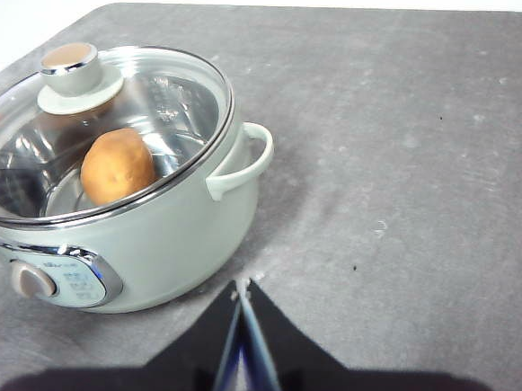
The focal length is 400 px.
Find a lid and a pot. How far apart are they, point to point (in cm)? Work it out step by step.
Lid: pixel (15, 159), depth ≈ 38.9 cm
Pot: pixel (133, 253), depth ≈ 29.9 cm
Offset across the image ≈ 15.8 cm
Depth offset = 38.9 − 29.9 = 9.0 cm
Straight-line distance = √(offset across the image² + depth offset²) = √(15.8² + 9.0²) = 18.2 cm
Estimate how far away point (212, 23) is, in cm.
78.8
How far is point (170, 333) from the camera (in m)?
0.357
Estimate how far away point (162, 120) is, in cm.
44.3
